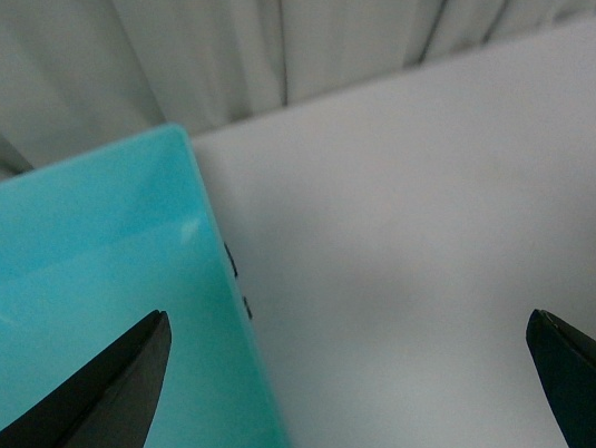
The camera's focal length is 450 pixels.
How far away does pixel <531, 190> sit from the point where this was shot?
roughly 403 mm
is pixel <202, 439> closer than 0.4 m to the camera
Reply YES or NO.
YES
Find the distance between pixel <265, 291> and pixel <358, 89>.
roughly 246 mm
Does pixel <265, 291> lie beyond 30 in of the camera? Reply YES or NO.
NO
